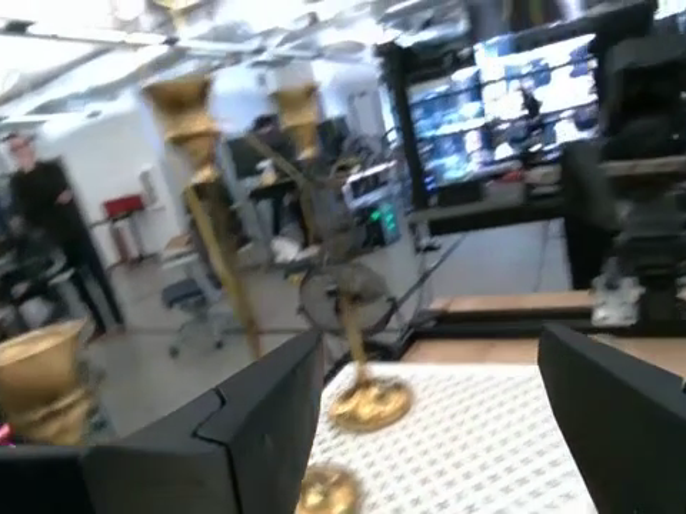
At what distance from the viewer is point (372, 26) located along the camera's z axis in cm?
507.0

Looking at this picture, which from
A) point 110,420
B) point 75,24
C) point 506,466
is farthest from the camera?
point 75,24

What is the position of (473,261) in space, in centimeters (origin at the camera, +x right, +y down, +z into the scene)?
(105.9, 4.1, 365.2)

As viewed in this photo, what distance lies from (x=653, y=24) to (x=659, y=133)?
0.296ft

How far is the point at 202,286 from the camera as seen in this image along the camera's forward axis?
3.355 metres

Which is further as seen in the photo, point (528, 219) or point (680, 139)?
point (528, 219)

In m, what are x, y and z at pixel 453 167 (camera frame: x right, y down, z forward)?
(0.261, -0.209, 1.066)

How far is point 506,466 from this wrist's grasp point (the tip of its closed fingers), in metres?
0.199

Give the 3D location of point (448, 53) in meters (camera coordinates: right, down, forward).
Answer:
(0.235, -0.453, 1.014)

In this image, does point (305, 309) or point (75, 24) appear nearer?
point (305, 309)

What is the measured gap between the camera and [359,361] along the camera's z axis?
35.1 centimetres

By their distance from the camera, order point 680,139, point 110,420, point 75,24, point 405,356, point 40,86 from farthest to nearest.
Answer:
point 40,86 > point 75,24 > point 110,420 > point 405,356 > point 680,139

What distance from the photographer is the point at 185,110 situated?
211 mm

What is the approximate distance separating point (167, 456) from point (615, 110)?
38.9 cm

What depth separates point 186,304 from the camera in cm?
335.6

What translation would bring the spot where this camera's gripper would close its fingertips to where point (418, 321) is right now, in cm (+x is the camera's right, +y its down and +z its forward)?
(10.9, 9.1, 67.4)

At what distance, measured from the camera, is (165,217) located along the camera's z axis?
5.321 metres

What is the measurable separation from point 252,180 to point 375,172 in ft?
4.508

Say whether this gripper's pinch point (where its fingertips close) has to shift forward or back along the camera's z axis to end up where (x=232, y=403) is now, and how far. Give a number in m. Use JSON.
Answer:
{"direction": "back", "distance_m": 0.037}

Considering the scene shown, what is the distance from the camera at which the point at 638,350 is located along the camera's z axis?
56.6cm

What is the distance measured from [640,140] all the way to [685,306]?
38.6 cm

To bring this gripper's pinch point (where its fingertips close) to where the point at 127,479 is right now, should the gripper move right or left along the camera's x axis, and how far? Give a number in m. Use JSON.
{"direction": "left", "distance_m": 0.039}

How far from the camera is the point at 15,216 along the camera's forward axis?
231.0cm

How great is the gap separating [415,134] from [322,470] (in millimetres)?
914

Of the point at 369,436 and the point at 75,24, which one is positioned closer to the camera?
the point at 369,436

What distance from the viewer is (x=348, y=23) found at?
506.5 cm
